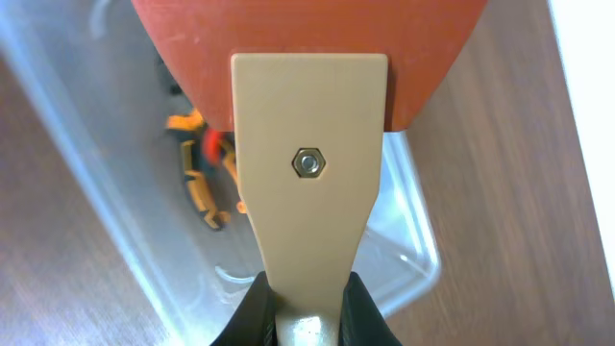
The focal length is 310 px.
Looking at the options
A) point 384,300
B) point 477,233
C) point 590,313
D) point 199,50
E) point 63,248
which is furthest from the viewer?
point 590,313

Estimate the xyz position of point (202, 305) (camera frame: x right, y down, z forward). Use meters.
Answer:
(-0.098, 0.127, 0.296)

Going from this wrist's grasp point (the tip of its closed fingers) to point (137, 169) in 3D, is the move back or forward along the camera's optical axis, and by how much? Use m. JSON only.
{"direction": "forward", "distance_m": 0.175}

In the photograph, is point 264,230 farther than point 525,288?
No

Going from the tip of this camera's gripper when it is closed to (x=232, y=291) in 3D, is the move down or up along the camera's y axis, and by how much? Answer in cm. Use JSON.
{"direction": "down", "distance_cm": 8.1}

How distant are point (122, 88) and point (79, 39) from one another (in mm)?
48

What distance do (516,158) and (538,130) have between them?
4.4cm

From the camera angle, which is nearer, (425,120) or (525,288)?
(425,120)

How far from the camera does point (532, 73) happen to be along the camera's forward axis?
0.356 metres

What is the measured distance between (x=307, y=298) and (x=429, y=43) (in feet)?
0.228

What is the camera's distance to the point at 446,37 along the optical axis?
6.6cm

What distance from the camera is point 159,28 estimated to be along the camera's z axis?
0.063 m

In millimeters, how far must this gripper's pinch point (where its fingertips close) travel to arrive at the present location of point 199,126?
200

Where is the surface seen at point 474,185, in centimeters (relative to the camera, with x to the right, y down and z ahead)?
(19.4, 1.5, 35.4)

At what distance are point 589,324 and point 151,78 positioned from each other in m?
0.618

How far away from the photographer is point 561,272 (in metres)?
0.403

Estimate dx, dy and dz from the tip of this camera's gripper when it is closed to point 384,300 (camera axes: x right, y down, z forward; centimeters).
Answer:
(5.9, 5.9, 13.3)

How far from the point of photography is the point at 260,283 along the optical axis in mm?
82

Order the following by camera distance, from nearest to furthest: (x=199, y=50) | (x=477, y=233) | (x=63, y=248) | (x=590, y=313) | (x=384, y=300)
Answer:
(x=199, y=50) → (x=384, y=300) → (x=63, y=248) → (x=477, y=233) → (x=590, y=313)

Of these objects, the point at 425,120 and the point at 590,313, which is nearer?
the point at 425,120

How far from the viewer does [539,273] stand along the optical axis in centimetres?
39.4

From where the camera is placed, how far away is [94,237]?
268 millimetres

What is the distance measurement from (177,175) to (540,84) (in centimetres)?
41.2

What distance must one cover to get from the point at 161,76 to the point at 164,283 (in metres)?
0.186

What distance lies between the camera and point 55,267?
10.37 inches

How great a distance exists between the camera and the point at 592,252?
0.412 metres

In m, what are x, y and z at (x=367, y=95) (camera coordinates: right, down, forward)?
(0.014, -0.017, 0.068)
